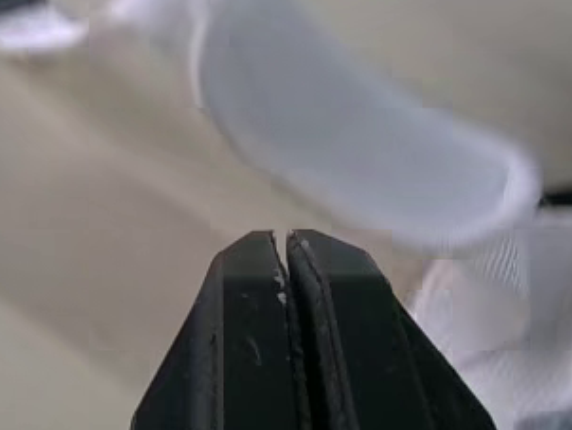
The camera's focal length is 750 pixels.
**Question:** Pixel (31, 169) vs pixel (379, 133): is the first one farther from the camera?
**Answer:** yes

**Question:** What's the distance to the curved strap at (345, 114) from the camera position? [cm] Reply in plain English.
**Answer:** About 14.9 cm.

**Question:** Which of pixel (178, 226) and pixel (519, 216) is the camera farther from? Reply in plain English.
**Answer:** That's pixel (178, 226).

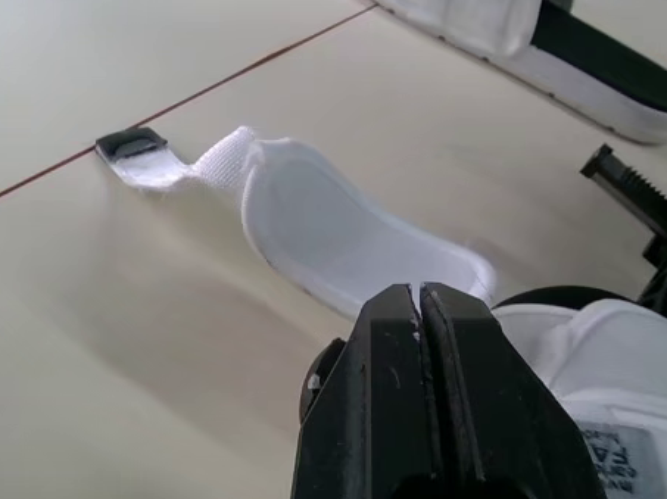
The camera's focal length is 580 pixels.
**Question:** Pixel (87, 314) vs pixel (483, 365): is the first one farther from the camera?
**Answer:** yes

**Question:** What's the distance to the loose strap at (332, 223) from the camera position? [cm] Reply in plain English.
**Answer:** About 16.3 cm.

**Question:** Which of pixel (270, 230) and pixel (170, 205) is the camera farther from? Reply in plain English.
**Answer:** That's pixel (170, 205).

